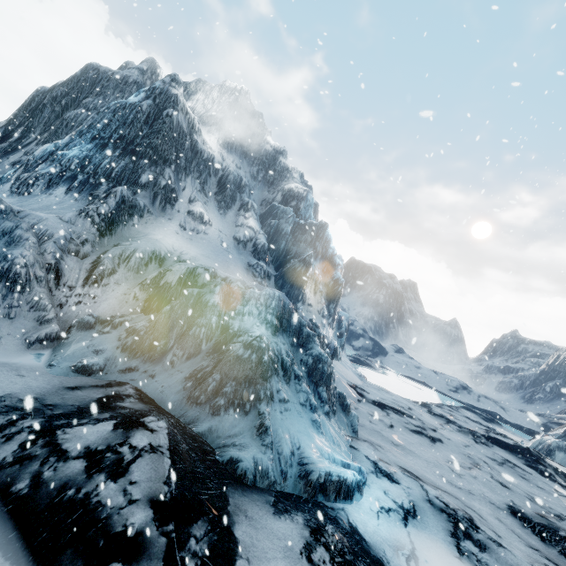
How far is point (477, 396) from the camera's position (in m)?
49.8

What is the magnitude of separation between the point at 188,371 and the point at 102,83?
116 feet

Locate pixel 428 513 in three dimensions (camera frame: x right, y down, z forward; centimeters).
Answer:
(504, 798, 980)

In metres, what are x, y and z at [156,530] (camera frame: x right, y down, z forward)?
(-2.20, 4.32, 4.94)

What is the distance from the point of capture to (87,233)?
47.3 ft

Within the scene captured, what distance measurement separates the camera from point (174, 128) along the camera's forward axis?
2353cm

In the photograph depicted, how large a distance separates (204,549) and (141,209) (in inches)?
775

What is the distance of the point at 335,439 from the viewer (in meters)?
11.6

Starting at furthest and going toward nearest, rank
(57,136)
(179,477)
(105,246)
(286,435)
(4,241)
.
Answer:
(57,136)
(105,246)
(4,241)
(286,435)
(179,477)

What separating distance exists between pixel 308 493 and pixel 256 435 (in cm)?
216

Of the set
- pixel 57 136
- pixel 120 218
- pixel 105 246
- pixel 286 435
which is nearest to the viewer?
pixel 286 435

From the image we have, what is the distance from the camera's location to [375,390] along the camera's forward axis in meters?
25.4

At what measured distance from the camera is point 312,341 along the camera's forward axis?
14.7 m

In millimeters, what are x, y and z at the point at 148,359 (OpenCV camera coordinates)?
(-5265, 2986, 11047)

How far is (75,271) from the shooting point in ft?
42.1

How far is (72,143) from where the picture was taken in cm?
2086

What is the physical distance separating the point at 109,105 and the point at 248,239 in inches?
603

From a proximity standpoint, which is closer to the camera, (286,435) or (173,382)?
(286,435)

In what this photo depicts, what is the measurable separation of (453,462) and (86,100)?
143 feet

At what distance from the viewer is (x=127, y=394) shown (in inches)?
351

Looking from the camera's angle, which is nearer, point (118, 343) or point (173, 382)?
point (173, 382)

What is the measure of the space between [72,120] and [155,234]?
2013 cm

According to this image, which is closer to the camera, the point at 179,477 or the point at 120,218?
the point at 179,477
